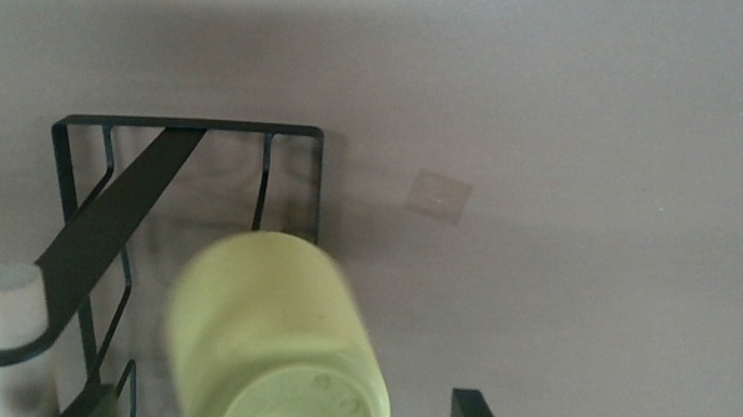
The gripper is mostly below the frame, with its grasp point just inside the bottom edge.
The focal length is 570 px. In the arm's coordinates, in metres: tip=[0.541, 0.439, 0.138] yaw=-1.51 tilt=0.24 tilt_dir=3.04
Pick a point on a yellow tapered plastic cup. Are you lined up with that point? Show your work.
Yellow tapered plastic cup: at (279, 376)
Spot straight below the gripper: (289, 401)
Error right in the picture: about -0.002 m
Error up in the picture: about 0.009 m
Picture right, in the arm's axes = (cos(yaw), sin(yaw)) = (cos(-1.51), sin(-1.51)) = (0.061, -0.998)
Picture up, in the arm's axes = (-sin(yaw), cos(yaw)) = (0.998, 0.061)
Move = error right * picture right + error up * picture up = -0.002 * (0.061, -0.998) + 0.009 * (0.998, 0.061) = (0.009, 0.003) m
Target = tip + move = (0.541, 0.439) + (0.009, 0.003) = (0.550, 0.442) m
Length of the move = sqrt(0.009^2 + 0.003^2) = 0.009 m
Lined up (within 0.02 m)? 0.009 < 0.02, so yes
